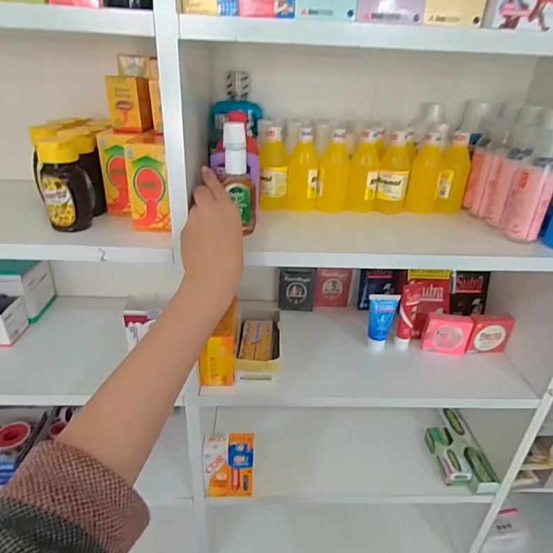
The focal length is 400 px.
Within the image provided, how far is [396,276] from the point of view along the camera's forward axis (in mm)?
721

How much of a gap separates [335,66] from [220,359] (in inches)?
17.92

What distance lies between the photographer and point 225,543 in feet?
2.528

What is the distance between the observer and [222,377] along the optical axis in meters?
0.551

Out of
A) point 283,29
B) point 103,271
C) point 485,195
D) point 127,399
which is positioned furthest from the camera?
point 103,271

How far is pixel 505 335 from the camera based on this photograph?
62.7 cm

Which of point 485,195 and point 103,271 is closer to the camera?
point 485,195

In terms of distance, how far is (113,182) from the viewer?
0.500 m

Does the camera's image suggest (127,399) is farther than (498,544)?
No

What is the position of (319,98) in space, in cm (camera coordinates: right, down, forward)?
(6.7, -27.9, 62.2)

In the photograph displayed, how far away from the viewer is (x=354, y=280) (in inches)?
28.75

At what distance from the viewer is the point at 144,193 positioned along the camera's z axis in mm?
456

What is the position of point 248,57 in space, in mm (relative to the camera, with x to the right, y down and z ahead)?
(-41, -326, 591)

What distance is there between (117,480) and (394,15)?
44.7 cm

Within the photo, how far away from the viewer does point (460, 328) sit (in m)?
0.617

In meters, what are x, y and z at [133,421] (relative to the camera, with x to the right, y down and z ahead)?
(-0.113, 0.114, 0.313)

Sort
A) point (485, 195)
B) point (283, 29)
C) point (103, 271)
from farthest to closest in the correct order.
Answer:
1. point (103, 271)
2. point (485, 195)
3. point (283, 29)

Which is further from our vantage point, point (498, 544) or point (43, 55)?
point (498, 544)

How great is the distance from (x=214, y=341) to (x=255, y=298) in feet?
0.785

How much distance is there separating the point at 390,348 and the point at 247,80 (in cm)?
46.4

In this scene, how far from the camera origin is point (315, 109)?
63.3 centimetres

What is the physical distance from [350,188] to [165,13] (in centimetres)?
31.7

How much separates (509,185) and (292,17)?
13.35 inches
